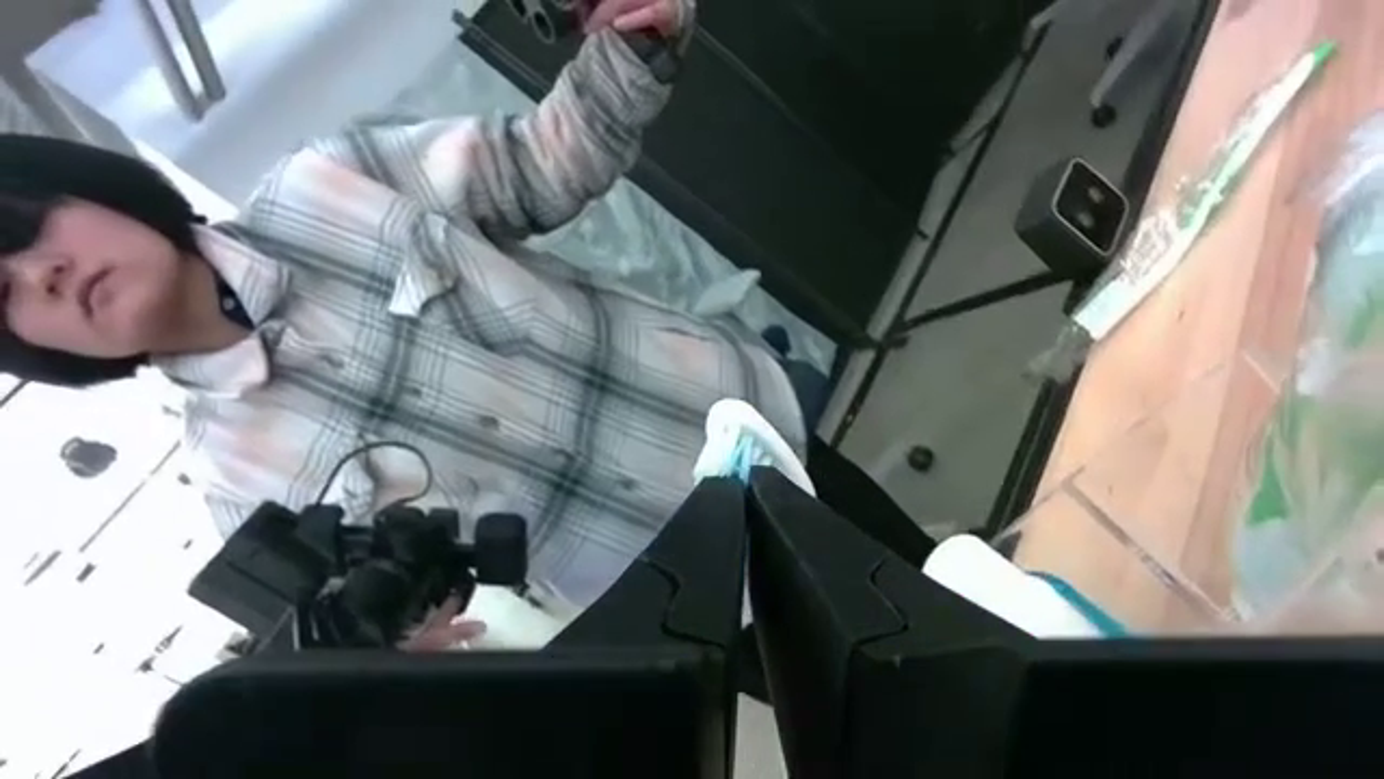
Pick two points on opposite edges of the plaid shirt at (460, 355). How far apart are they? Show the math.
Physical span ~ 49.7 cm
Edge pixels: (367, 128), (558, 594)
Span in pixels = sqrt((558 - 367)**2 + (594 - 128)**2) = 504 px
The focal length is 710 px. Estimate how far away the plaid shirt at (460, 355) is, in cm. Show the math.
Depth = focal length * physical span / span in pixels = 710 * 49.7 / 504 = 70.0 cm
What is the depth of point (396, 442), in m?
0.656
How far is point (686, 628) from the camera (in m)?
0.060
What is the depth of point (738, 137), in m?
2.636
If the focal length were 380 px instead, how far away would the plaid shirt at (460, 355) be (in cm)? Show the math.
Depth = focal length * physical span / span in pixels = 380 * 49.7 / 504 = 37.5 cm
